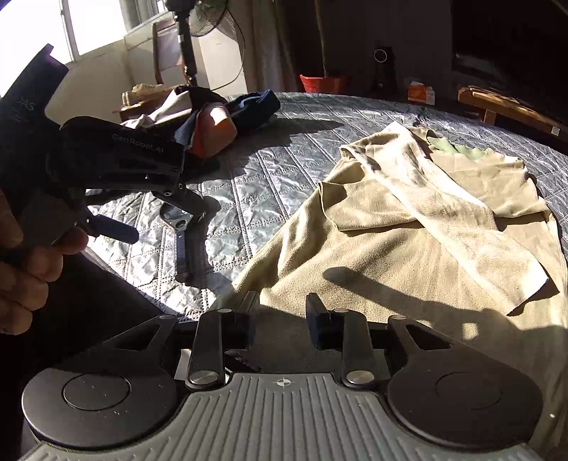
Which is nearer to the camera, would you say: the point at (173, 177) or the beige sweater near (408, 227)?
The point at (173, 177)
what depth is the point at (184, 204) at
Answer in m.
~0.192 meters
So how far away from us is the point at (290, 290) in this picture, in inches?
~8.9 inches
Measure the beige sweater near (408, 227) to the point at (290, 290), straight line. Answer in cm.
~13.9 centimeters
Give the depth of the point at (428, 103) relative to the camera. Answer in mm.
~937 millimeters
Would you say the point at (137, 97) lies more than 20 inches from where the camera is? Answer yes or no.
Yes
